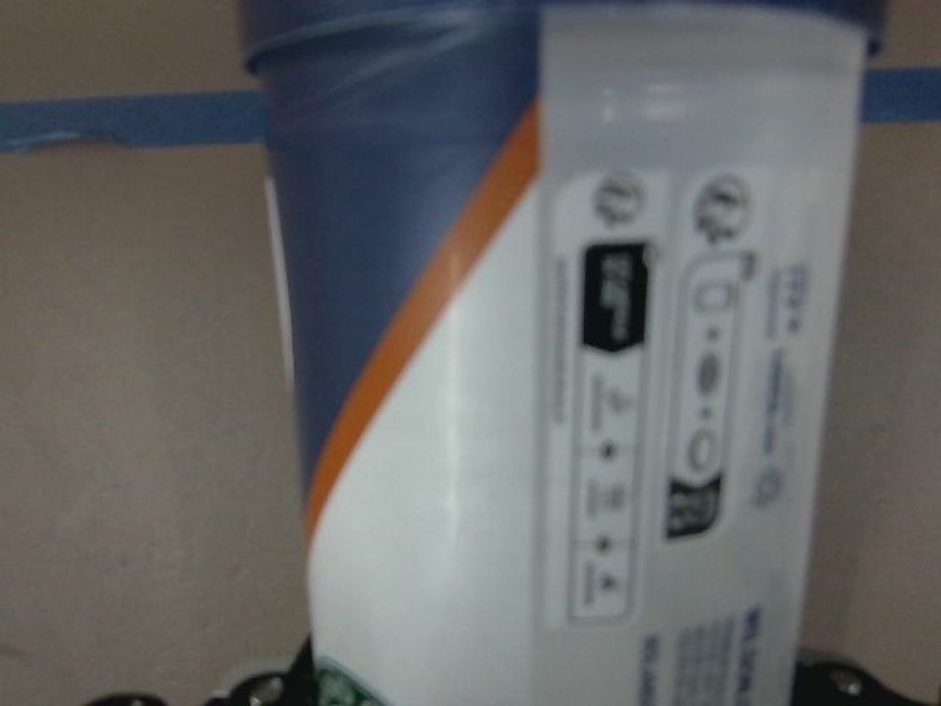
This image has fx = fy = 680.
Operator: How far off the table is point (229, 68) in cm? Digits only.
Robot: 0.0
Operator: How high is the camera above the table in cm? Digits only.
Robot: 13.5
